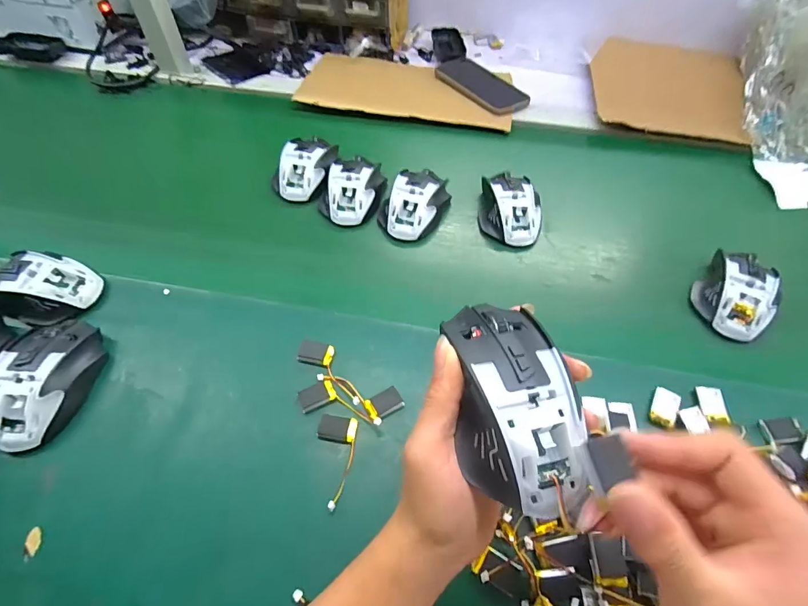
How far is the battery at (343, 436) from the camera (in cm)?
34.1
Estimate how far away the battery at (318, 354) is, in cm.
39.4
